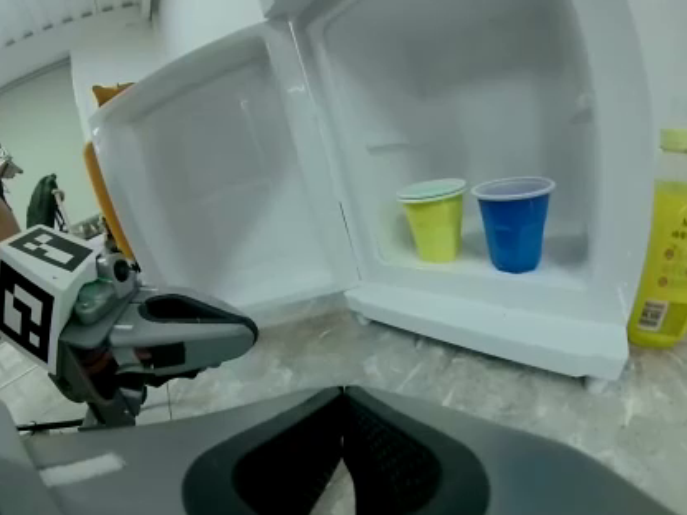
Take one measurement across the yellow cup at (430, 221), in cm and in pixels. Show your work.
Actual span ≈ 5.8 cm
Opposite edges: (407, 221), (461, 221)
Span in the image = 461 - 407 = 54 px
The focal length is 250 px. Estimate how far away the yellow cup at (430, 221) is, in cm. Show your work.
Distance = focal length · actual span / span in the image = 250 · 5.8 / 54 = 26.9 cm
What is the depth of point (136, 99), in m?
0.238
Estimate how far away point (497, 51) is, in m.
0.227
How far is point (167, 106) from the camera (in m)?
0.258
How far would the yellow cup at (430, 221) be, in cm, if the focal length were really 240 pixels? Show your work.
Distance = focal length · actual span / span in the image = 240 · 5.8 / 54 = 25.8 cm
